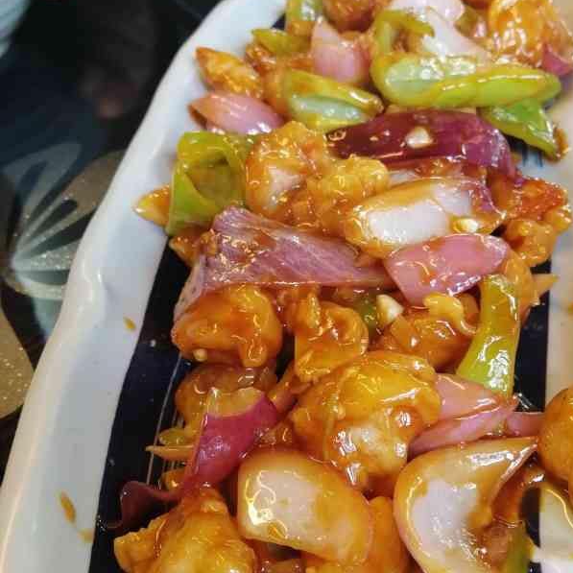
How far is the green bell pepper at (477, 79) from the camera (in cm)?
32.3
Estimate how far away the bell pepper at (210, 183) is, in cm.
31.0
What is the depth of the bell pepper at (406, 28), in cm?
33.7
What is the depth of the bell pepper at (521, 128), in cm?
32.9
